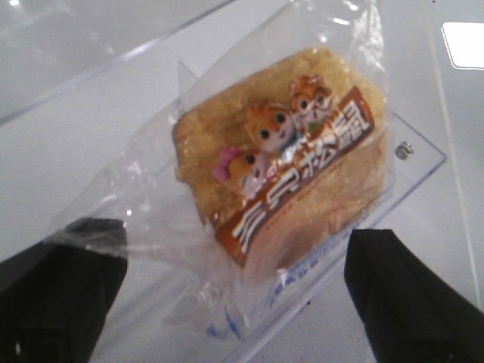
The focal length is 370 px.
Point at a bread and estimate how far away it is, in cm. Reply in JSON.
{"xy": [236, 164], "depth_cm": 11.2}
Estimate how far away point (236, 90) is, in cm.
12.3
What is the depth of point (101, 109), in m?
0.34
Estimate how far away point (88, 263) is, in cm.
8.6
